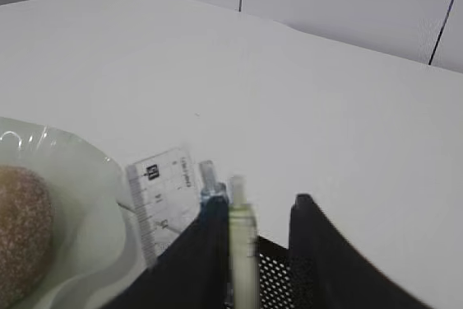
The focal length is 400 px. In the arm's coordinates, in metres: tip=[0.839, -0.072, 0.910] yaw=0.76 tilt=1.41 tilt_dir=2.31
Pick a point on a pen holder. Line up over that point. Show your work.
Pen holder: pixel (281, 278)
Spot straight below the gripper: below the image
Offset right in the image ≈ 0.018 m
Offset up in the image ≈ 0.017 m
Image right, in the arm's axes = (cos(yaw), sin(yaw)) = (cos(0.76), sin(0.76)) = (0.725, 0.689)
Image up, in the arm's axes = (-sin(yaw), cos(yaw)) = (-0.689, 0.725)
Move = offset right × image right + offset up × image up = 0.018 × (0.725, 0.689) + 0.017 × (-0.689, 0.725) = (0.001, 0.025) m
Goal = tip + move = (0.839, -0.072) + (0.001, 0.025) = (0.840, -0.047) m
Length of the move = √(0.001² + 0.025²) = 0.025 m
Lined up already (within 0.02 m)? 0.025 ≥ 0.02, so no
